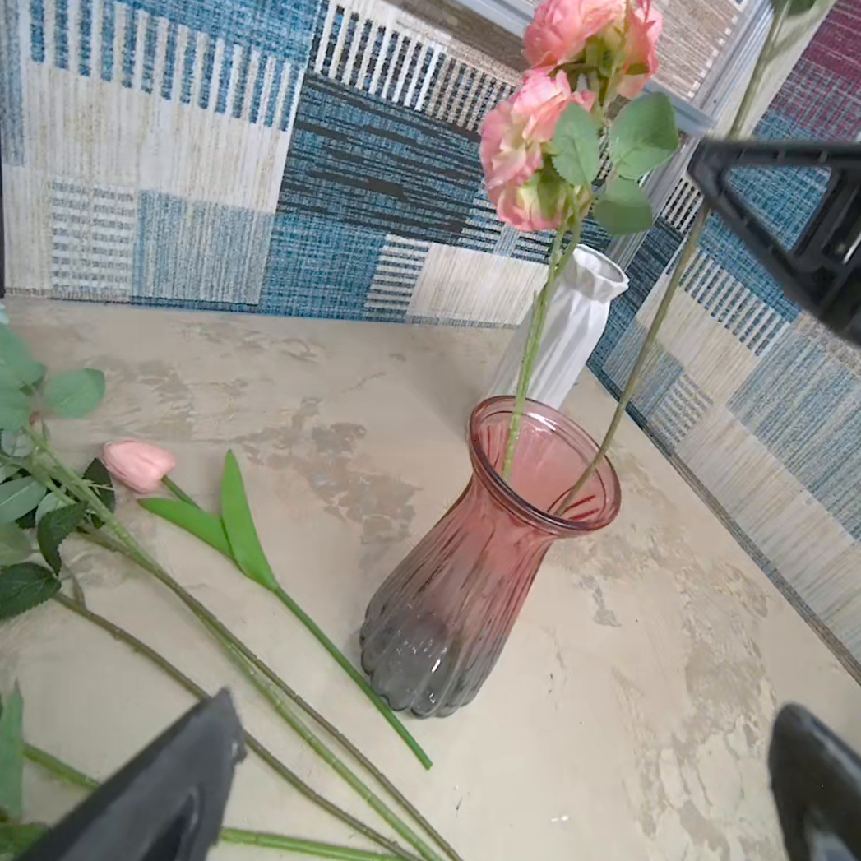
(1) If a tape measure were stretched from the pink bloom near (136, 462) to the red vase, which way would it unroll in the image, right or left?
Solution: right
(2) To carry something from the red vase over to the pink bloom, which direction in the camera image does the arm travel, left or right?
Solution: left
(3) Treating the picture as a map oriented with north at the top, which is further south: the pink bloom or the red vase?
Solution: the red vase
